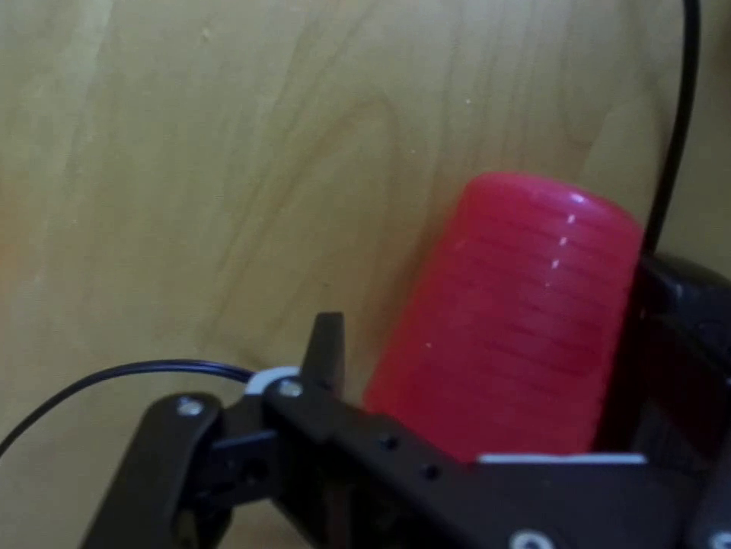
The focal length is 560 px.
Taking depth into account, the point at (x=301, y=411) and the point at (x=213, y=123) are 13.2 centimeters apart.
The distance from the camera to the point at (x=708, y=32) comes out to 19.9 centimeters.
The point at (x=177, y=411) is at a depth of 10.6 centimeters.
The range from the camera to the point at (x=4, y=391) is 22.3 centimeters.
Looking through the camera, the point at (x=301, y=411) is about 10.7 centimeters away.
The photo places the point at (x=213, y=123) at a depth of 20.3 centimeters.
